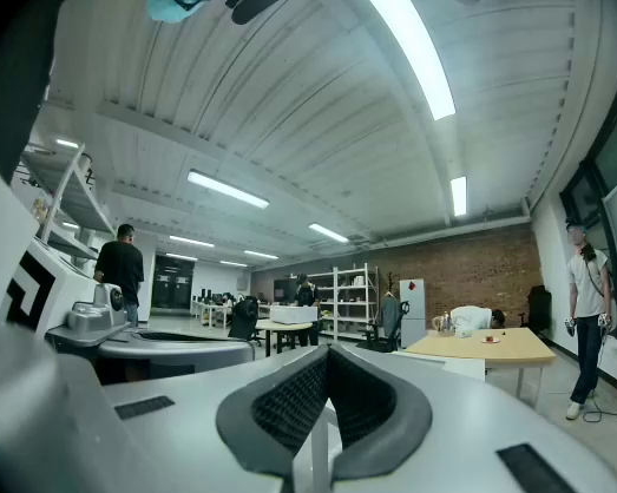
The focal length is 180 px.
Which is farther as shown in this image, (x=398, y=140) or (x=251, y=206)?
(x=251, y=206)

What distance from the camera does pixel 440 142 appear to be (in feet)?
5.22

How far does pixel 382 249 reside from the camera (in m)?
4.53

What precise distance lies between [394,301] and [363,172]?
2.76m

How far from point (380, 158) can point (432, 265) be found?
2898mm

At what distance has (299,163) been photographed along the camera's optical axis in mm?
2290

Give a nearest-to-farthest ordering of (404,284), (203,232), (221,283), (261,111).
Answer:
(261,111) < (404,284) < (203,232) < (221,283)

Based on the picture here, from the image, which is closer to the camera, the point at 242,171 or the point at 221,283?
the point at 242,171

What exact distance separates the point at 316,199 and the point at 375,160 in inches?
50.06

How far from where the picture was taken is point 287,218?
397.0cm

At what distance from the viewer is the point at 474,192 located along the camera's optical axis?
226.9 cm

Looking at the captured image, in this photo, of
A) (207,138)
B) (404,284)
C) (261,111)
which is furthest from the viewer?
(404,284)

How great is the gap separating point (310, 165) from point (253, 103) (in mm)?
1076

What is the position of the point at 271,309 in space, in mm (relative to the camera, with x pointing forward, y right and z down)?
(2724, -597, 995)

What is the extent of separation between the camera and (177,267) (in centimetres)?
584.1

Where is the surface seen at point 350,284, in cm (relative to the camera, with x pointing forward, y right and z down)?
(470.6, 115.9, 105.5)

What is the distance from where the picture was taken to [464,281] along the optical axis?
9.555 feet

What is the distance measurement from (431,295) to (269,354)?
3.59 meters

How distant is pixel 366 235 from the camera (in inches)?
167.48

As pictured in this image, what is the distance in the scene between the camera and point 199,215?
11.548 ft

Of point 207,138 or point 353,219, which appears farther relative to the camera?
point 353,219

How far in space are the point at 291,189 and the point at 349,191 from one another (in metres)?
0.94

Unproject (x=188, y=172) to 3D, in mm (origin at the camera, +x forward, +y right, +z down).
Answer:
(2404, -1838, -1125)
